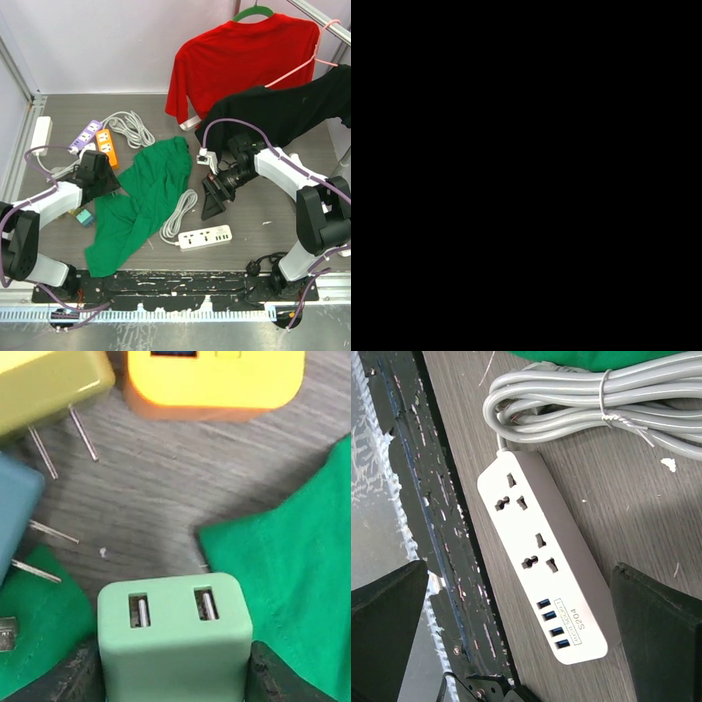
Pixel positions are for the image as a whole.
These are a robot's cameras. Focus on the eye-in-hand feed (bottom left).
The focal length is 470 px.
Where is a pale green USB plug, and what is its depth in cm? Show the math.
Position in the image: (173, 645)
Endpoints: (102, 662), (251, 646)
Size in pixels = sqrt((251 - 102)^2 + (662 - 646)^2) = 150 px
Physical size ≈ 3.9 cm
Distance from the camera = focal length * physical size / size in pixels = 470 * 3.9 / 150 = 12.2 cm
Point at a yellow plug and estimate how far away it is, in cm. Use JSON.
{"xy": [13, 374], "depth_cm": 11.5}
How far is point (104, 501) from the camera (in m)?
0.156
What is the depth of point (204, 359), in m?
0.122
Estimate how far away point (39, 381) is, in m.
0.117
